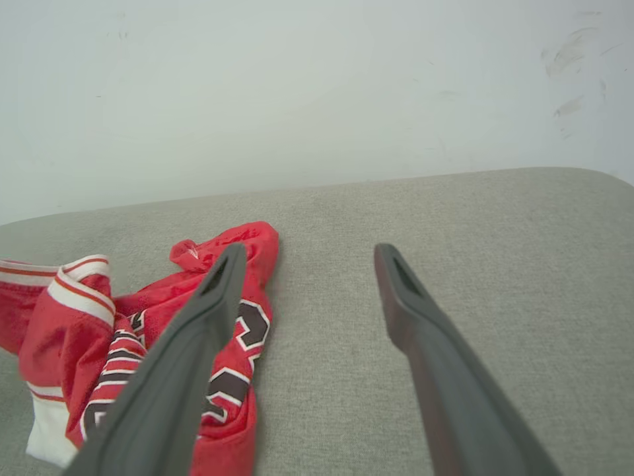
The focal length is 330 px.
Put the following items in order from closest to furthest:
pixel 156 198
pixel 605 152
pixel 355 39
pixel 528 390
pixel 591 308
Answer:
pixel 528 390 < pixel 591 308 < pixel 355 39 < pixel 605 152 < pixel 156 198

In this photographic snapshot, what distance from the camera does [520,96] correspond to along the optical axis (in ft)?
1.77

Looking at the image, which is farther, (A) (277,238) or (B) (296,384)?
(A) (277,238)

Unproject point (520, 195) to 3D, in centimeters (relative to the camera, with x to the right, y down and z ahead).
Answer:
(24.0, -5.0, 38.4)

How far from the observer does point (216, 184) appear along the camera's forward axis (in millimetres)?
689

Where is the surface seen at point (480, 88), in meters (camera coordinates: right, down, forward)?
(0.271, -0.249, 0.537)

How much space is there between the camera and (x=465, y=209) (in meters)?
0.37

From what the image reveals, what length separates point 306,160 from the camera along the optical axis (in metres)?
0.64

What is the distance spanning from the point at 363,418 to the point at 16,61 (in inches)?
33.05

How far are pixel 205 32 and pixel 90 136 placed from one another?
13.45 inches

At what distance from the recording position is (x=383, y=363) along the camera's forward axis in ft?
0.76

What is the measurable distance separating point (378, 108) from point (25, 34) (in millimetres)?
656

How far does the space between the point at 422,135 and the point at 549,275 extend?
38.5 cm

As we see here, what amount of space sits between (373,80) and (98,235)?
49.6 cm

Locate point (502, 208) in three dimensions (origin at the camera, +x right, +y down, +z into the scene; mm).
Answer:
(206, -33, 363)

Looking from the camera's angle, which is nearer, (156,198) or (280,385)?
(280,385)

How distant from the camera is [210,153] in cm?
64.6

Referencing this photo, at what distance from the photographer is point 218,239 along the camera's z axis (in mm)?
342

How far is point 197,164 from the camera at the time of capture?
2.183 feet

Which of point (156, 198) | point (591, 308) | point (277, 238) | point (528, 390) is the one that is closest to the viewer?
point (528, 390)

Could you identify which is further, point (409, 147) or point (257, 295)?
point (409, 147)

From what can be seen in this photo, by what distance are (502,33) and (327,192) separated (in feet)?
1.20

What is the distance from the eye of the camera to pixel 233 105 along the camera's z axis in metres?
0.59
